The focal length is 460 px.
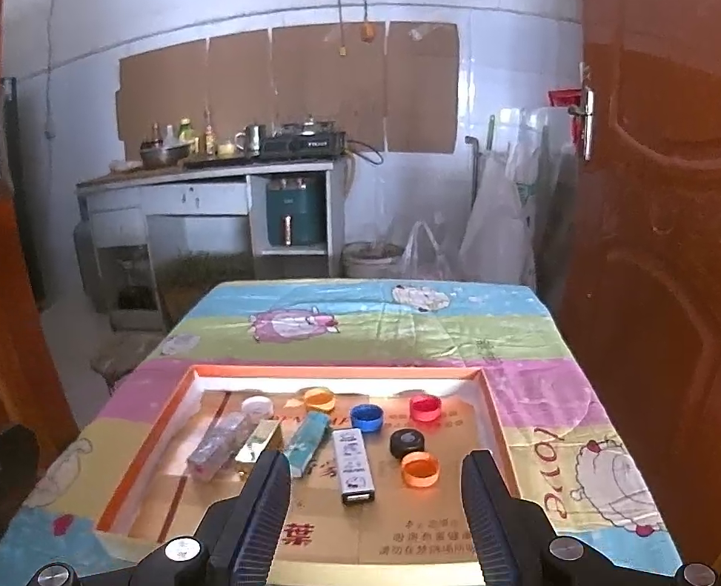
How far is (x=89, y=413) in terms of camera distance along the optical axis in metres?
1.453

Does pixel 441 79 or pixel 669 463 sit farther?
pixel 441 79

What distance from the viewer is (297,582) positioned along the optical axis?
247 millimetres

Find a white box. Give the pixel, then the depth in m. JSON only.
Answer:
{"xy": [353, 465], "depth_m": 0.337}

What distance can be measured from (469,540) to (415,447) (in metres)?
0.094

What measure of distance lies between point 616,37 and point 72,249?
288.0 cm

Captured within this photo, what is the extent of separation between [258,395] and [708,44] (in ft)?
2.582

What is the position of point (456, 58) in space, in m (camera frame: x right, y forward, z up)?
(0.441, 1.961, 1.138)

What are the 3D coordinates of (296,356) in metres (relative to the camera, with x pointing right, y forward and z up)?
(-0.076, 0.537, -0.075)

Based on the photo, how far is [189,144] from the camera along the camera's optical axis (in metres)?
1.877

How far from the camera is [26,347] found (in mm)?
336

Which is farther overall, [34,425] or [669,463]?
[669,463]

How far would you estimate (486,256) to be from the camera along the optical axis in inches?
61.84

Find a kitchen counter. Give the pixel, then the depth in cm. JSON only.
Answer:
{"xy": [210, 184], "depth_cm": 175.2}

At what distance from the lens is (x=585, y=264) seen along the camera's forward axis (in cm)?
101.5

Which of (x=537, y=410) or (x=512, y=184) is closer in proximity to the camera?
(x=537, y=410)

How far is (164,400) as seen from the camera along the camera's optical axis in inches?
17.71

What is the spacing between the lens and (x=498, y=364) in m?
0.509

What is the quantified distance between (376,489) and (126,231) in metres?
1.944
